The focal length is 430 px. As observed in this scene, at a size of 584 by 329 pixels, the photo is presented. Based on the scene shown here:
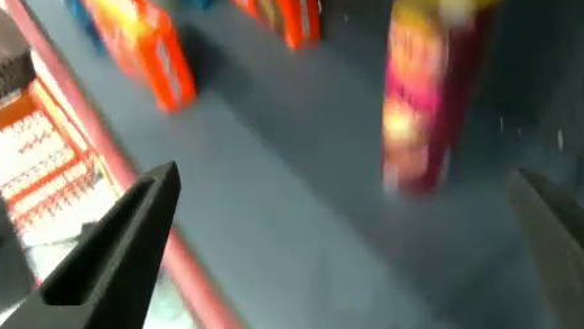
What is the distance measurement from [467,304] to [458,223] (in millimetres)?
77

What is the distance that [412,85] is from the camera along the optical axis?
0.314 meters

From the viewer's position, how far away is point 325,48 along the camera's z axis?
0.559m

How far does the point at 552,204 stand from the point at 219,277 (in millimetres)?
315

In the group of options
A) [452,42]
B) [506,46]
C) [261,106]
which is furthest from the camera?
[261,106]

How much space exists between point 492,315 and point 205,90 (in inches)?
15.66

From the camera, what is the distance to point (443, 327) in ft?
1.063

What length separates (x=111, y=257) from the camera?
3.53 inches

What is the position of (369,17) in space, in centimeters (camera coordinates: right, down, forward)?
(8.7, -16.3, 48.0)

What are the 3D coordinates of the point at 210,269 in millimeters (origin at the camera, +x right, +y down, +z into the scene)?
(-72, 94, 379)

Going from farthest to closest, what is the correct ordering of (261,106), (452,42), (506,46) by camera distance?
(261,106) > (506,46) > (452,42)

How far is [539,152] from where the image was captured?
15.23 inches

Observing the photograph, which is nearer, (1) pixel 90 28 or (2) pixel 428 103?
(2) pixel 428 103

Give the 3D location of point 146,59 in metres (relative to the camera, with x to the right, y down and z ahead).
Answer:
(-0.148, -0.107, 0.452)

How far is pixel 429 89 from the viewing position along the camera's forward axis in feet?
1.017

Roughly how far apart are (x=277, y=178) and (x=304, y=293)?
12.6 cm

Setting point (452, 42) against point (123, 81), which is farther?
point (123, 81)

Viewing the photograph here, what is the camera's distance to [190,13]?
2.106 feet

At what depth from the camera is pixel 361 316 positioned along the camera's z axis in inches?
13.22

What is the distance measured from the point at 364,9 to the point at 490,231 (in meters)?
0.274

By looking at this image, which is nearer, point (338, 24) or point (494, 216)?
point (494, 216)

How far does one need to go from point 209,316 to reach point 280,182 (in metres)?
0.145

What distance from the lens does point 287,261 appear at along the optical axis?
374 mm
